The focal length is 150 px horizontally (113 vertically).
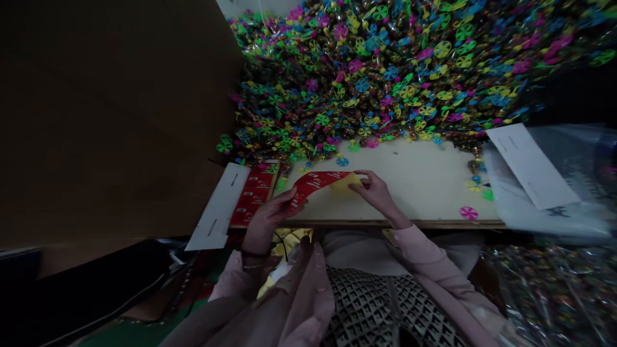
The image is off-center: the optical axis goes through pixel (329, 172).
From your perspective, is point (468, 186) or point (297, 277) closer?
point (297, 277)

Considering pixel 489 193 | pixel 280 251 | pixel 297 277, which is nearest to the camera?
pixel 297 277

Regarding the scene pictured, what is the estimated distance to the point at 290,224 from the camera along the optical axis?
39.9 centimetres

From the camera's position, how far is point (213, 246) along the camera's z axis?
403mm

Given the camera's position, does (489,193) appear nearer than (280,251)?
Yes

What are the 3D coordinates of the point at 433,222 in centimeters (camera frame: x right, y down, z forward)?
(27.6, 17.5, 40.6)

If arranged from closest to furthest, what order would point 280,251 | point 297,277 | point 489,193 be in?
point 297,277 < point 489,193 < point 280,251

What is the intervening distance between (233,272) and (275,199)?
19.1 cm

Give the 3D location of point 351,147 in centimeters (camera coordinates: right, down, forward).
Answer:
(7.9, -11.7, 53.8)

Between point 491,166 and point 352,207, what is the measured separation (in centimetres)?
47.9

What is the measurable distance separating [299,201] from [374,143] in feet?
1.279

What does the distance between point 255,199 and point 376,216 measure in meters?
0.361

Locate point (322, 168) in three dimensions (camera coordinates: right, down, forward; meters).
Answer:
(-0.024, -0.019, 0.516)

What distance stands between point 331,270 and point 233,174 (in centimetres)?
42.9

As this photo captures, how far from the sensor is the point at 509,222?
0.408 meters

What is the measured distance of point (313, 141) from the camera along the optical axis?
52.9cm

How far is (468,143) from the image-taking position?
49.7cm

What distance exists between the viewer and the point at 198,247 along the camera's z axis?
0.387 m

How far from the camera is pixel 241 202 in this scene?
461 mm

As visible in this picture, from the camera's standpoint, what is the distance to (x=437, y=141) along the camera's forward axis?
1.618 feet

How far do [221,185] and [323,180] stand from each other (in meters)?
0.340

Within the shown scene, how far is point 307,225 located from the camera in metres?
0.405
